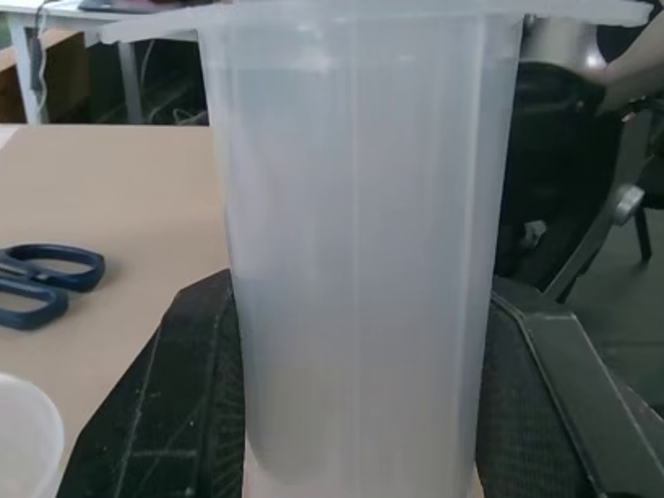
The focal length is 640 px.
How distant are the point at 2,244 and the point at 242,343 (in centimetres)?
39.3

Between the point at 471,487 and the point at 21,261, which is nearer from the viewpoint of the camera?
the point at 471,487

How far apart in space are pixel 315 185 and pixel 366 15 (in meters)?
0.019

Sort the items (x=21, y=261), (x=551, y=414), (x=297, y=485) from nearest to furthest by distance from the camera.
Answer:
(x=551, y=414)
(x=297, y=485)
(x=21, y=261)

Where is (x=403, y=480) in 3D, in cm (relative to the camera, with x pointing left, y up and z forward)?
(-0.9, -3.1, 8.5)

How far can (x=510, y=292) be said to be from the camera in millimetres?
85

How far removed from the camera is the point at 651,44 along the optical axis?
32.4cm

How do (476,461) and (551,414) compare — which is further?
(476,461)

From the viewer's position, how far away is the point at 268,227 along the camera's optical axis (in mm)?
76

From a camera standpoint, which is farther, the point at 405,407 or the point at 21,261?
the point at 21,261

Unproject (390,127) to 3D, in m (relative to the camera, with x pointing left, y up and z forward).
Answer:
(-0.006, 0.013, 0.069)

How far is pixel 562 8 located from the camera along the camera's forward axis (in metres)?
0.068

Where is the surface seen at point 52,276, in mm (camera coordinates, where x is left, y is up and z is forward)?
(169, -17, 375)

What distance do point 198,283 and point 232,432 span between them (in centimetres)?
2.1

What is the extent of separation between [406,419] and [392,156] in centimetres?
3.4

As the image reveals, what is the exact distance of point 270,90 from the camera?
0.070 m

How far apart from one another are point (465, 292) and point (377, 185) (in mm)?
17

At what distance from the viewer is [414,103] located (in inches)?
2.70

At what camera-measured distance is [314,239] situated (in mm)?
74

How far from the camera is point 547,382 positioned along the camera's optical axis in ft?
0.224

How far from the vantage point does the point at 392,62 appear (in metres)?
0.067

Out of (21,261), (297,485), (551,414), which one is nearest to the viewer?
(551,414)
